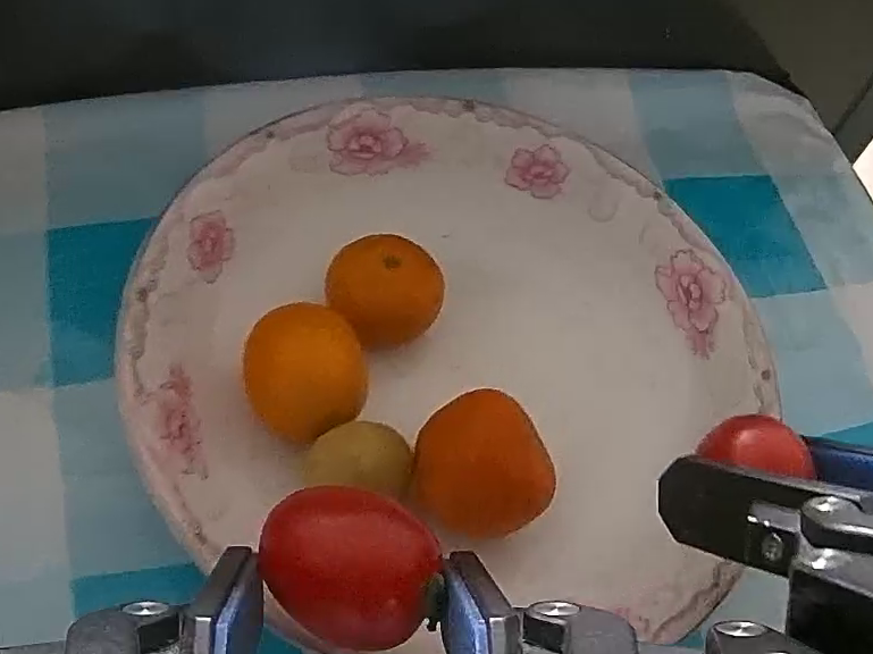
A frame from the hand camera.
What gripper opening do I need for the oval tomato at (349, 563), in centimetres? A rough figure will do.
approx. 3 cm
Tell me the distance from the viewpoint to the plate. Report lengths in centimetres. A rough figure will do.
approx. 26 cm
